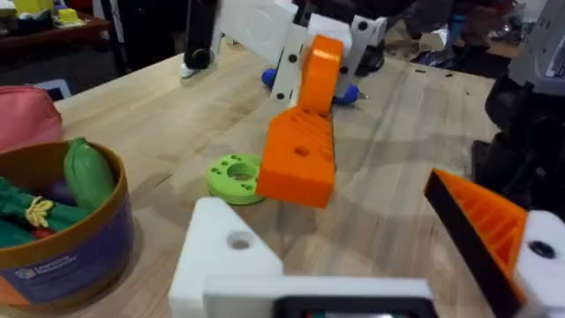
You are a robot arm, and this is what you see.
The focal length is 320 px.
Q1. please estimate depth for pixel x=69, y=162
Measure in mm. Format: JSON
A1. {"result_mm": 291}

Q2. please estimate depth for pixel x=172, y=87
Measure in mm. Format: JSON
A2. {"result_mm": 669}

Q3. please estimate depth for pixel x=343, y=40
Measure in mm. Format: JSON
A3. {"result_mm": 225}

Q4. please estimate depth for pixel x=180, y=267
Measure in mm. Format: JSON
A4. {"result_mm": 121}

